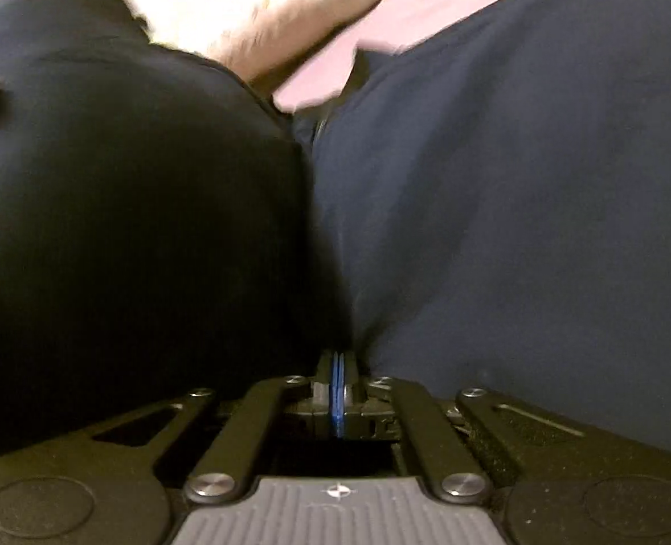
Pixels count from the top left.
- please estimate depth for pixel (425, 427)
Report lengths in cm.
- It's roughly 7.5 centimetres from the lens.
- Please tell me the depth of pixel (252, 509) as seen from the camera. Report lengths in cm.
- Pixel (252, 509) sits about 5.1 centimetres away.
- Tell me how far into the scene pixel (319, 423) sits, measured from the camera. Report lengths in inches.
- About 3.8 inches.
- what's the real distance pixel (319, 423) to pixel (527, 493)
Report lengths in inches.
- Best guess: 2.2 inches.
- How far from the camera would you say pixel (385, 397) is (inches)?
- 4.0 inches or so.
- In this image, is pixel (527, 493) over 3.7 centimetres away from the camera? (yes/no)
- Yes.
